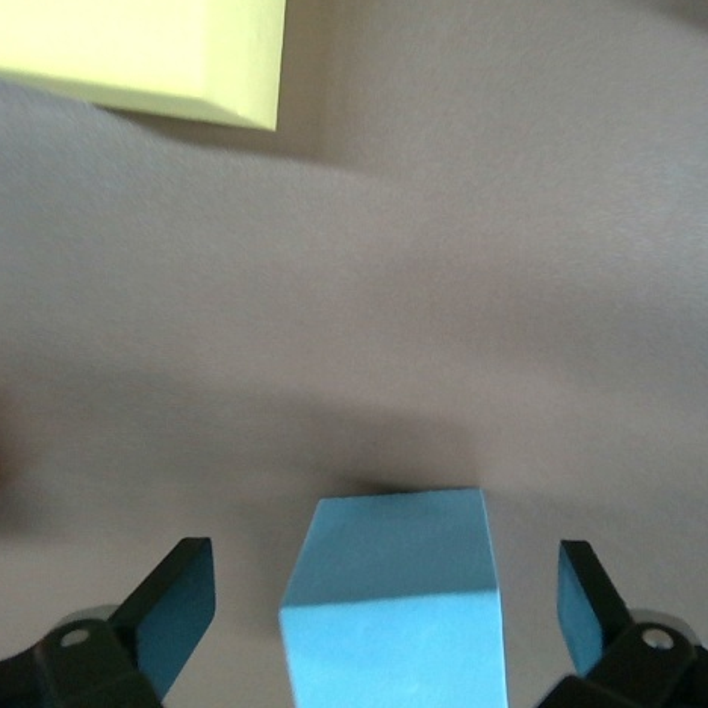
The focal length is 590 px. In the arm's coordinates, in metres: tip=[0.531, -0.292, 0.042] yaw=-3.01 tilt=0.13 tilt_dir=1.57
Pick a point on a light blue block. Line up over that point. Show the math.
Light blue block: at (392, 602)
Where the gripper would land: (386, 562)
Error right in the image ~ 0.002 m
Error up in the image ~ -0.004 m
Image right, in the arm's axes = (cos(yaw), sin(yaw)) = (cos(-3.01), sin(-3.01)) = (-0.991, -0.131)
Image up, in the arm's axes = (-sin(yaw), cos(yaw)) = (0.131, -0.991)
Move = error right * image right + error up * image up = 0.002 * (-0.991, -0.131) + (-0.004) * (0.131, -0.991) = (-0.003, 0.004) m
Target = tip + move = (0.531, -0.292) + (-0.003, 0.004) = (0.528, -0.288) m
Length of the move = sqrt((-0.003)**2 + 0.004**2) = 0.005 m
Lined up to begin with (within 0.02 m)? 0.005 < 0.02, so yes
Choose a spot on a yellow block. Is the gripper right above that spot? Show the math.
Yellow block: at (170, 49)
Where the gripper would land: (386, 562)
Error right in the image ~ -0.039 m
Error up in the image ~ 0.132 m
Image right, in the arm's axes = (cos(yaw), sin(yaw)) = (cos(-3.01), sin(-3.01)) = (-0.991, -0.131)
Image up, in the arm's axes = (-sin(yaw), cos(yaw)) = (0.131, -0.991)
Move = error right * image right + error up * image up = -0.039 * (-0.991, -0.131) + 0.132 * (0.131, -0.991) = (0.056, -0.126) m
Target = tip + move = (0.531, -0.292) + (0.056, -0.126) = (0.587, -0.418) m
Length of the move = sqrt(0.056**2 + (-0.126)**2) = 0.138 m
Lined up (within 0.02 m)? 0.138 >= 0.02, so no
